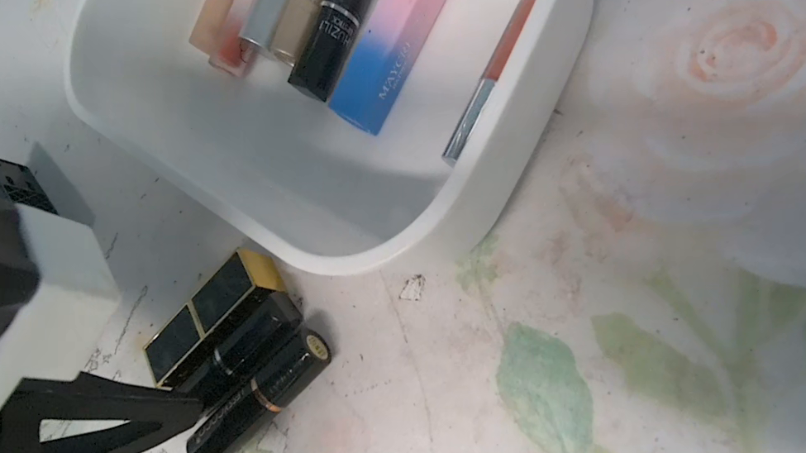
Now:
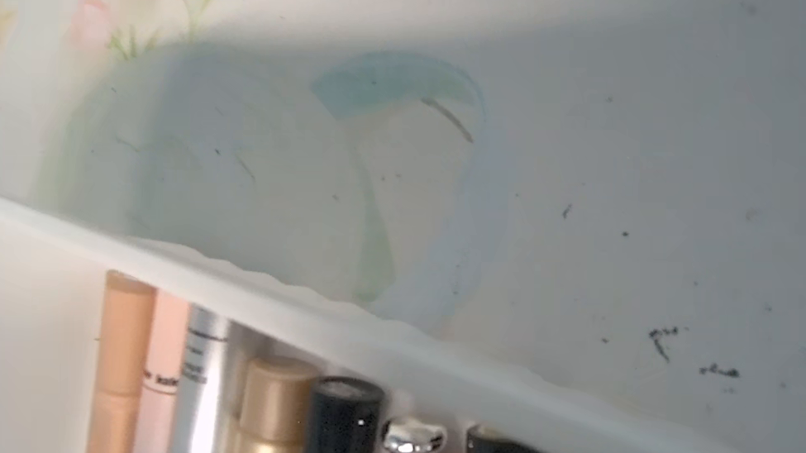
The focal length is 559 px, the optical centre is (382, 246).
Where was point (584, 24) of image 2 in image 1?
out of view
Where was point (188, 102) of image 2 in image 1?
out of view
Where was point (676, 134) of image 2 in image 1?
out of view
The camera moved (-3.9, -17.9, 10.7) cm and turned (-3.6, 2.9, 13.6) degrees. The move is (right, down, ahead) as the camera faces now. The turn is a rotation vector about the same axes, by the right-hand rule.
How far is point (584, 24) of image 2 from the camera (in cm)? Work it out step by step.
Match in image 1: out of view, so can't triangulate
Depth ≈ 13.1 cm
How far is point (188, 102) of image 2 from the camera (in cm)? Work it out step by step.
Match in image 1: out of view, so can't triangulate
Depth ≈ 19.3 cm
